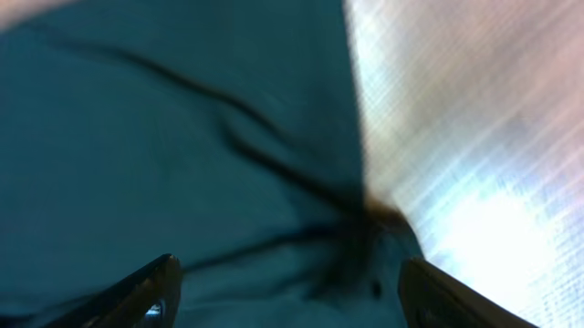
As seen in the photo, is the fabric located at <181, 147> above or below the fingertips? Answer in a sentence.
In the photo, the fabric located at <181, 147> is above the fingertips.
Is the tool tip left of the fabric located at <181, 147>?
nope
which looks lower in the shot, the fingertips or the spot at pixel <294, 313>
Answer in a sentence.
The spot at pixel <294, 313> is lower in the shot.
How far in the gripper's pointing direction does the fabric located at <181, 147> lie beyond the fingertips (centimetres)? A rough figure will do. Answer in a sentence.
The gripper's remaining advance to be level with the fabric located at <181, 147> is 13 cm.
